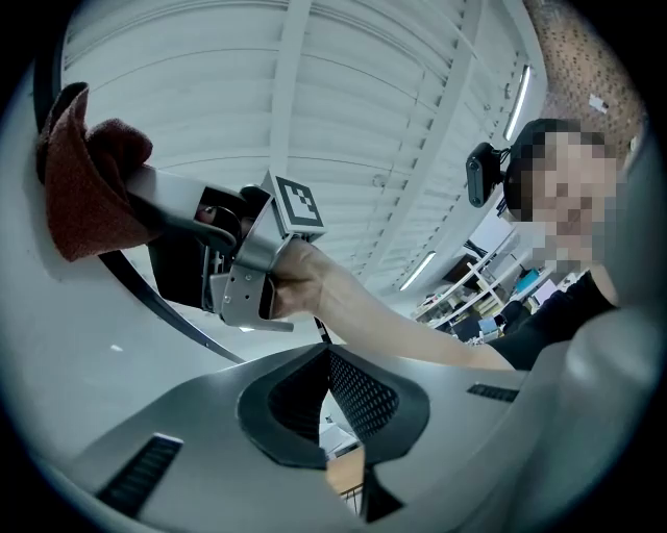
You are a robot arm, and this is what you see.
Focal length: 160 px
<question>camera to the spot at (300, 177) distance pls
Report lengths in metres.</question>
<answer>1.163 m</answer>
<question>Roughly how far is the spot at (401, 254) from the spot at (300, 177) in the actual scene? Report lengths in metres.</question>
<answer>2.478 m</answer>
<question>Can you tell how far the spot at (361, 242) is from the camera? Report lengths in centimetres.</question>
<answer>212.9 cm</answer>
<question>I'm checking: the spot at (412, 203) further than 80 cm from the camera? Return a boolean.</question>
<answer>true</answer>
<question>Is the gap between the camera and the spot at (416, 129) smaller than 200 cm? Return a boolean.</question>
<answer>true</answer>
